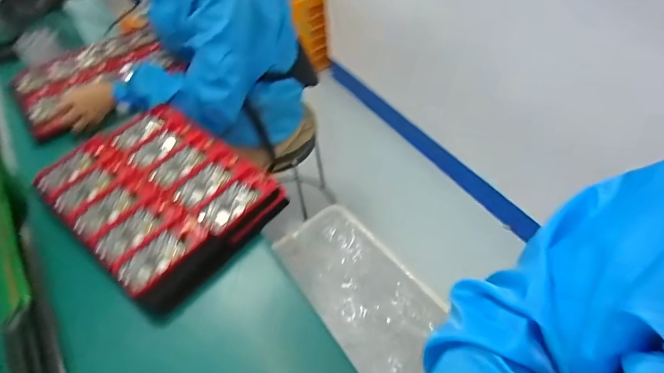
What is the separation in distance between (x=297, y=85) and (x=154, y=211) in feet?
1.933

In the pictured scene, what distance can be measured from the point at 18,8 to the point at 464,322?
137.8cm

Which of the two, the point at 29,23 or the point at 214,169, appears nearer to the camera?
the point at 214,169

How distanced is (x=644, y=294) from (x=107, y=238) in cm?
60.4

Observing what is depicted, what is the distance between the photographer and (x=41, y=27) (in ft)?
3.718

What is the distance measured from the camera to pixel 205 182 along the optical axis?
2.029ft

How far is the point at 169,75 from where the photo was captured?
76.8 centimetres

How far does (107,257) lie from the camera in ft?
1.822

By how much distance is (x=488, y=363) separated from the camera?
280 millimetres

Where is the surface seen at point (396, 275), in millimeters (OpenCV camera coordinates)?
(160, 224, 978)

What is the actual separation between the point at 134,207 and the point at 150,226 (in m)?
0.052

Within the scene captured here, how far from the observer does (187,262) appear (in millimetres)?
554

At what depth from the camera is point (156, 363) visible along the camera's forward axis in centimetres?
51.0

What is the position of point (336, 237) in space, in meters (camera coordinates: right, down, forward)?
(0.012, 0.131, 1.012)

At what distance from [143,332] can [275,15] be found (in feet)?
2.228

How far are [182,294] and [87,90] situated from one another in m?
0.471

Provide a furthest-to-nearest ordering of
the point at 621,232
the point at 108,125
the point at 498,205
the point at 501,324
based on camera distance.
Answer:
the point at 498,205, the point at 108,125, the point at 501,324, the point at 621,232

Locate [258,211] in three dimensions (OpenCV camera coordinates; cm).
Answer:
(-11.3, 3.9, 59.9)

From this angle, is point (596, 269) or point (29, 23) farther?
point (29, 23)

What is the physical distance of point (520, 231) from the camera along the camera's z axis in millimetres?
1453

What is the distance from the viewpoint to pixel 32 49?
990 millimetres

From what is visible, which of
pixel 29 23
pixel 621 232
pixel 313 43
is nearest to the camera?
pixel 621 232
